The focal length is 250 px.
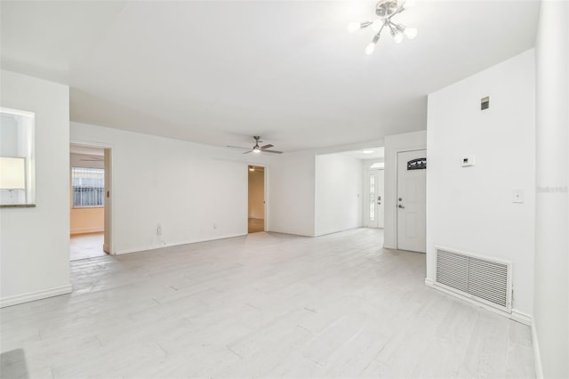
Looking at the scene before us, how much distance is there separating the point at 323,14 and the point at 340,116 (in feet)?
8.09

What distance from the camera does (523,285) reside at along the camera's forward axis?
231 cm

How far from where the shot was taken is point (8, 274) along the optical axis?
267cm

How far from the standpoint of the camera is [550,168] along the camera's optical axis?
1.45 m

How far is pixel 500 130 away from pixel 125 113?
499 centimetres

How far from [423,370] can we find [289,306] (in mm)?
1325

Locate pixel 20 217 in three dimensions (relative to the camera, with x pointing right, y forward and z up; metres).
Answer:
(-2.93, 2.74, -0.31)

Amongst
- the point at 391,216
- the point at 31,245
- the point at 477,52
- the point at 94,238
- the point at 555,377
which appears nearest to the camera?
the point at 555,377

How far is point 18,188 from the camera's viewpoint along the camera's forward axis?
9.19ft

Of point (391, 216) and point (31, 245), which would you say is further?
point (391, 216)

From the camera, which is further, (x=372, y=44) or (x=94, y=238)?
(x=94, y=238)

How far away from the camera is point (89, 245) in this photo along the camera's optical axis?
5820mm

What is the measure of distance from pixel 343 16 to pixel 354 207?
7.29 meters

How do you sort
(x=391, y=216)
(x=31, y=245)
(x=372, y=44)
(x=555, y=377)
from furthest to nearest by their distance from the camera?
(x=391, y=216), (x=31, y=245), (x=372, y=44), (x=555, y=377)

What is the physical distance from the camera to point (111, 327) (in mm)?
2242

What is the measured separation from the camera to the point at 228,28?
1.91m

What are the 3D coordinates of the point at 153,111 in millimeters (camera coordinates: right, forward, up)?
(-2055, 3879, 1219)

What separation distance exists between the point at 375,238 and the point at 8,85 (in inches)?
282

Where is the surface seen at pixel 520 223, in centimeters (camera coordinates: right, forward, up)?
(222, 233, -32)

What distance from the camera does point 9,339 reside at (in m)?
2.07

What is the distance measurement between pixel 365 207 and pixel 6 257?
28.1ft

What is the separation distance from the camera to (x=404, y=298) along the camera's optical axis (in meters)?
2.85
